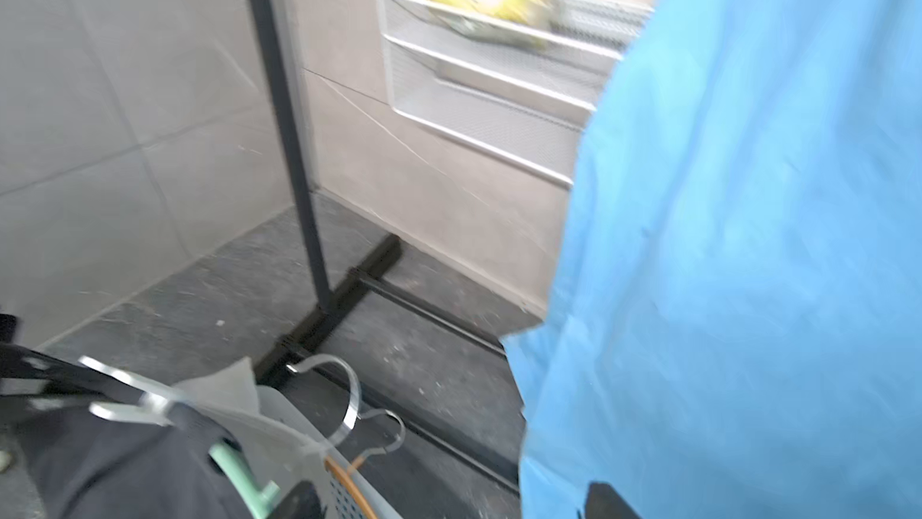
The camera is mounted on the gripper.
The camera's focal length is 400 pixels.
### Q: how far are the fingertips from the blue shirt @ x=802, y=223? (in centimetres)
28.2 centimetres

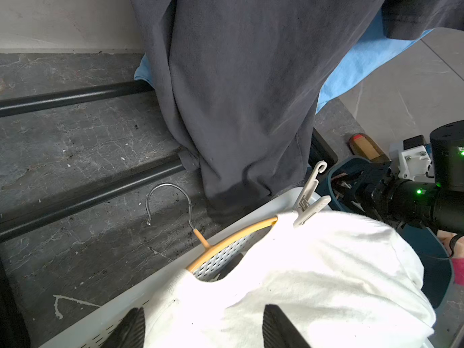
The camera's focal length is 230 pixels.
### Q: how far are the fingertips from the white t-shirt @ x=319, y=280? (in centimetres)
19.4 centimetres

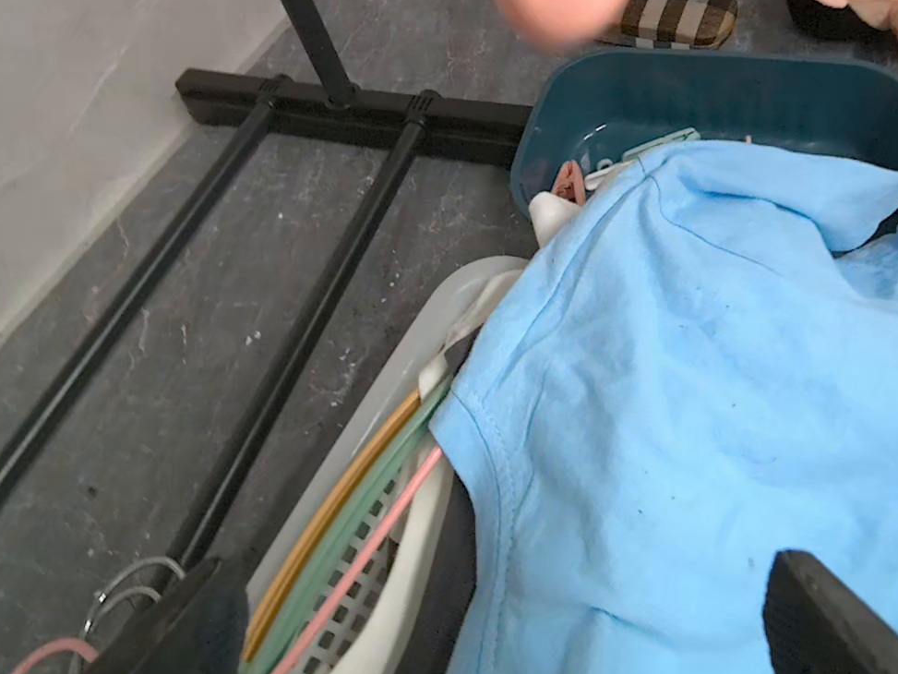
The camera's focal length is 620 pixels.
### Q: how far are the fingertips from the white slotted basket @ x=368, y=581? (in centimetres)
17.6 centimetres

